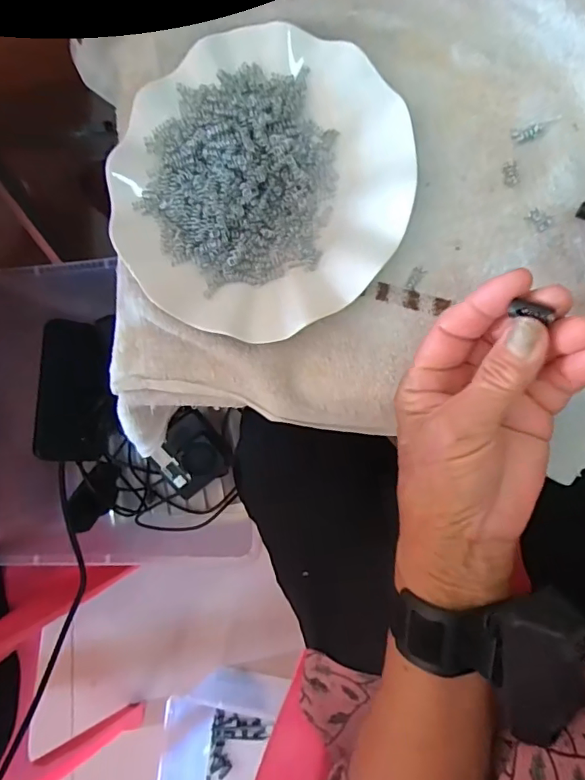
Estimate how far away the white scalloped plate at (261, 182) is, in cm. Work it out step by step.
Endpoints: (261, 24), (261, 343)
Actual size ≈ 19.4 cm
Size in the image = 343 − 24 = 319 px
Focal length ≈ 520 px
Distance = focal length × actual size / size in the image = 520 × 19.4 / 319 = 31.6 cm
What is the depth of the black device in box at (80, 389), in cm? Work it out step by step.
Endpoints: (75, 321), (75, 462)
Actual size ≈ 17.0 cm
Size in the image = 462 − 321 = 141 px
Distance = focal length × actual size / size in the image = 520 × 17.0 / 141 = 62.7 cm
